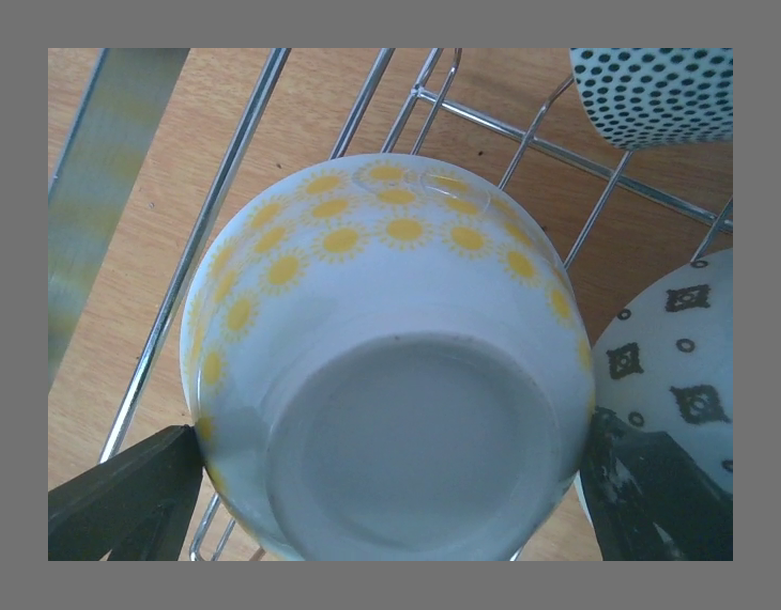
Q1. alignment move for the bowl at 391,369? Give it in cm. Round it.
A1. 0 centimeters right and 3 centimeters up.

